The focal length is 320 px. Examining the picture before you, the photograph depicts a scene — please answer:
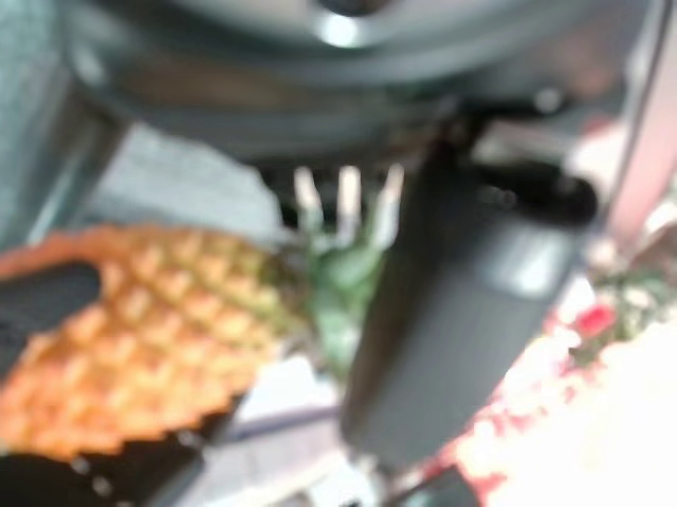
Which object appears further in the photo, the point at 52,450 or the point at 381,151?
the point at 52,450

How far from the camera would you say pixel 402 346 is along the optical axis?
6.8cm

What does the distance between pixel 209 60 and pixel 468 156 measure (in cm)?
4.3

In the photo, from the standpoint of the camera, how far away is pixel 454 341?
0.207 feet

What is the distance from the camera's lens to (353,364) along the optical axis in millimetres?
87

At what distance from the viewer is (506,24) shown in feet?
0.140

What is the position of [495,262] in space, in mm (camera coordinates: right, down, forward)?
(23, -1, 51)

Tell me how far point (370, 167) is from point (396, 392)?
5.3 centimetres

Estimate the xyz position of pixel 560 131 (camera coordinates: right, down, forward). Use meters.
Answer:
(0.034, -0.022, 0.054)

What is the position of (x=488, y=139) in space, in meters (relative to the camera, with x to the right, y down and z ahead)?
(0.023, -0.022, 0.055)

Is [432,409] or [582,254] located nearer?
[582,254]

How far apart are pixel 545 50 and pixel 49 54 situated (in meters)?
0.215

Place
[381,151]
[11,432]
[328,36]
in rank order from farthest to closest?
[11,432] > [381,151] > [328,36]

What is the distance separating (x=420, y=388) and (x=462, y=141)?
5.4cm

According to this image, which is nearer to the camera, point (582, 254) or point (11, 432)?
point (582, 254)

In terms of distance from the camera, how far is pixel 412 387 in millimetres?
75

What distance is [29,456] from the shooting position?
0.495 ft

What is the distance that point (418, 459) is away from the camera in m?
0.102

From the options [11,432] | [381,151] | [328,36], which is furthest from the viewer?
[11,432]

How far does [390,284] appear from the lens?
68 mm

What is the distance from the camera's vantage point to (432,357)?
6.7 centimetres

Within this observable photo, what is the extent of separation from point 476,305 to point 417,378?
26 millimetres
